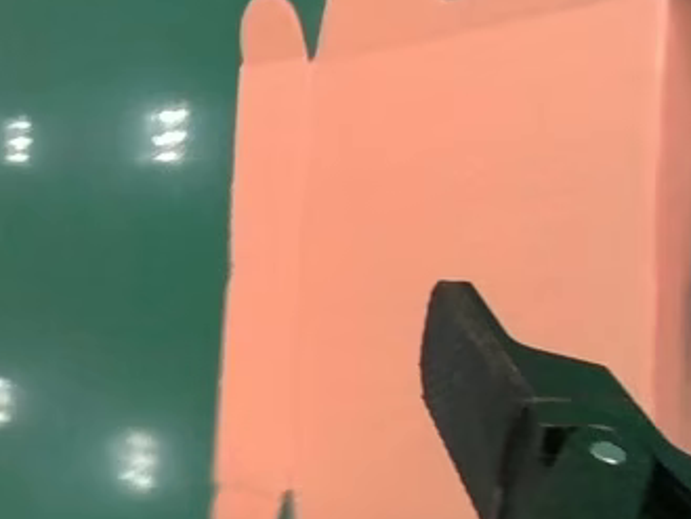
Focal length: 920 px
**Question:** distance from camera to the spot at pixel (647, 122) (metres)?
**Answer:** 0.388 metres.

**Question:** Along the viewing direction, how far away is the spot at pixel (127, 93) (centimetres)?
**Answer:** 72.7 centimetres.

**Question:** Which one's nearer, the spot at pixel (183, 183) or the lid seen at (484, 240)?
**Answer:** The lid seen at (484, 240).

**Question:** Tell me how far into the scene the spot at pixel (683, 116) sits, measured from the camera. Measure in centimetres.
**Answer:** 37.6 centimetres.

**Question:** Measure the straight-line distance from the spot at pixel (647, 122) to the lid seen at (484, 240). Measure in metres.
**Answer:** 0.085 metres.

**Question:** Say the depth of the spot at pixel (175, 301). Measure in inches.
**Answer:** 26.2 inches.

